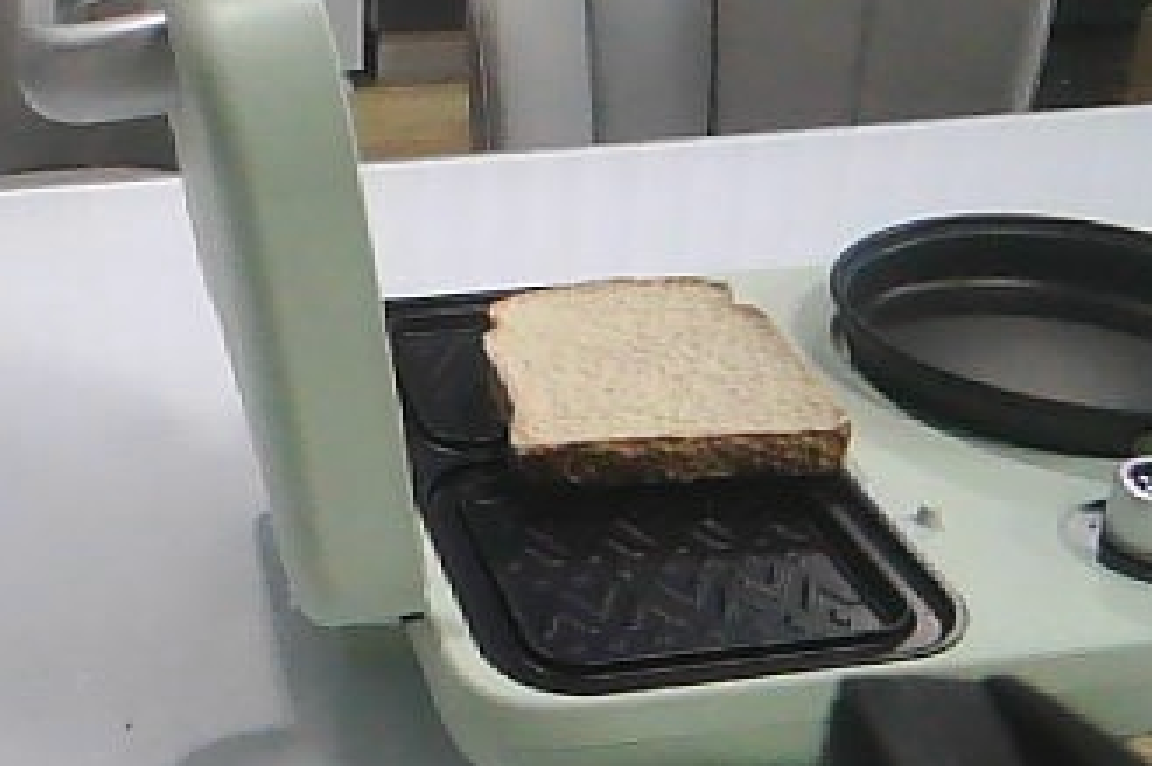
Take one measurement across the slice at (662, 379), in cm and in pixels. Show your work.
Real size ≈ 10.6 cm
Edge pixels: (497, 387), (815, 372)
Apparent size = √((815 - 497)² + (387 - 372)²) = 318 px
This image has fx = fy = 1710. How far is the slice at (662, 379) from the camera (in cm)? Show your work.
Depth = focal length · real size / apparent size = 1710 · 10.6 / 318 = 57.0 cm
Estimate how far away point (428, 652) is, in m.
0.467
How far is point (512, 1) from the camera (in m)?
1.352
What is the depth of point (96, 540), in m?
0.620
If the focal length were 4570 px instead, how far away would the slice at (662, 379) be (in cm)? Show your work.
Depth = focal length · real size / apparent size = 4570 · 10.6 / 318 = 152.3 cm
